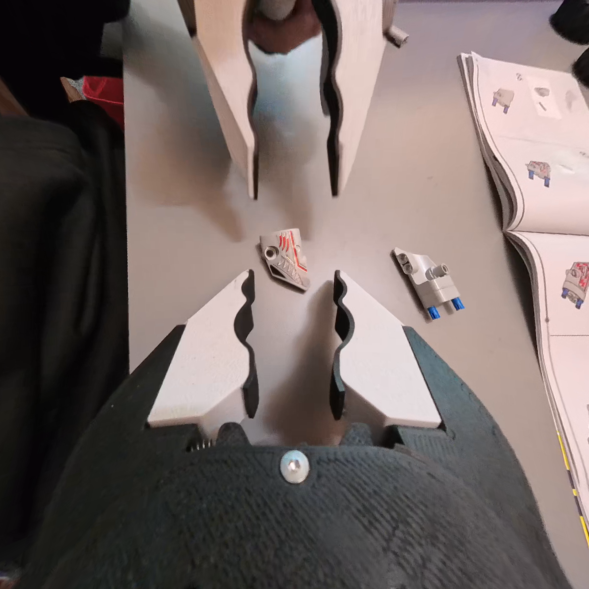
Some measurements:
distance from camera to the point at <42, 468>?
It's about 13.3 cm away.
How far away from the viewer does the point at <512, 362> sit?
Estimated at 16.0 cm.
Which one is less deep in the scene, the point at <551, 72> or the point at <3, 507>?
The point at <3, 507>, it seems.
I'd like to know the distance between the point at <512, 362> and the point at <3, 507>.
I'd say 29.2 cm.
